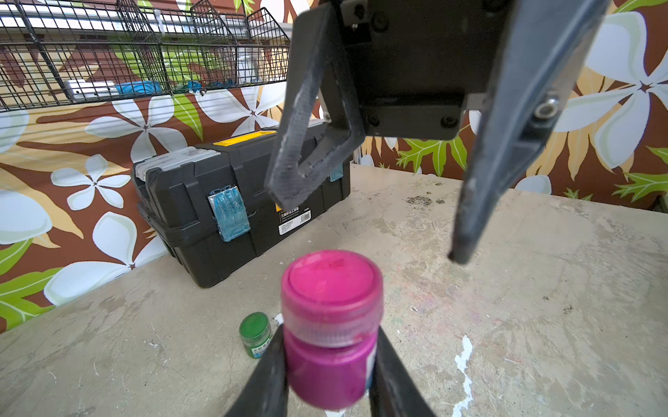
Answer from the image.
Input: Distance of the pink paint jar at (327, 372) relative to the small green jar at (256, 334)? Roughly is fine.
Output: Roughly 227 mm
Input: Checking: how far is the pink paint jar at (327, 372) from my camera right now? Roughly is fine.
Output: Roughly 67 mm
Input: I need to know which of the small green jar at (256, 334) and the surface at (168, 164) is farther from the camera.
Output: The surface at (168, 164)
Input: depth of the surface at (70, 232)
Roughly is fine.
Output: Roughly 413 mm
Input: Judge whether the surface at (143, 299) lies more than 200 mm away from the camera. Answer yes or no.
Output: Yes
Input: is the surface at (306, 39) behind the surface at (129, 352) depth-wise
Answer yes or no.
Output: No
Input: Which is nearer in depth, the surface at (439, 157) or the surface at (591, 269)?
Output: The surface at (591, 269)
